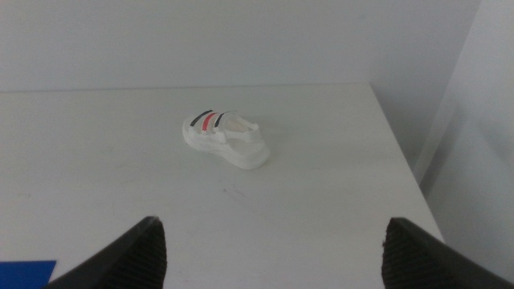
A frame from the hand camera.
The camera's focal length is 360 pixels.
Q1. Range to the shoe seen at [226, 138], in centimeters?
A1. It's about 45.1 cm away.

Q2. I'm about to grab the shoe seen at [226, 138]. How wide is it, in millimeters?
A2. I'd say 60 mm.

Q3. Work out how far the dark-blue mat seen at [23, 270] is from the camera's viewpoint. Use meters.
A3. The dark-blue mat seen at [23, 270] sits about 0.360 m away.

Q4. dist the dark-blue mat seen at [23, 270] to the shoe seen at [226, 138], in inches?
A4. Roughly 9.9 in in a straight line.

